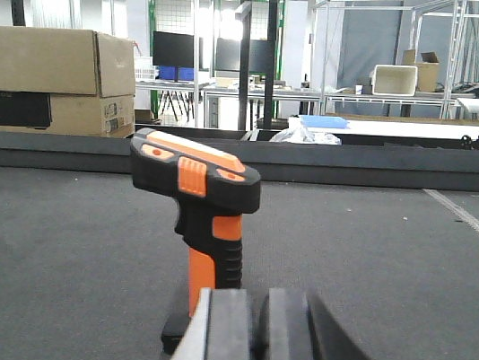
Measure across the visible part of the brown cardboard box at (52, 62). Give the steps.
Real span ≈ 13.0 cm
Edges: (51, 93), (54, 29)
Span in the image = √((54 − 51)² + (93 − 29)²) = 64 px
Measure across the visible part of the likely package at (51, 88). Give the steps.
Real span ≈ 21.9 cm
Edges: (49, 132), (54, 28)
Span in the image = √((54 − 49)² + (132 − 28)²) = 104 px
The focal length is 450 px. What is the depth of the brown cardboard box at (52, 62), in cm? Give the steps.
Distance = focal length × real span ÷ span in the image = 450 × 13.0 ÷ 64 = 91.4 cm
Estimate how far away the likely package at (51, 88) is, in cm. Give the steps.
Distance = focal length × real span ÷ span in the image = 450 × 21.9 ÷ 104 = 94.8 cm
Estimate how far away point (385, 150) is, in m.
0.932
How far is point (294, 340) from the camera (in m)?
0.094
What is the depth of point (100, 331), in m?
0.418
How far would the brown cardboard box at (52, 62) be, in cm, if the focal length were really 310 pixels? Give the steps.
Distance = focal length × real span ÷ span in the image = 310 × 13.0 ÷ 64 = 63.0 cm
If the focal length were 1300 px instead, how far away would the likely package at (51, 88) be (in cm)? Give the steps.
Distance = focal length × real span ÷ span in the image = 1300 × 21.9 ÷ 104 = 273.7 cm
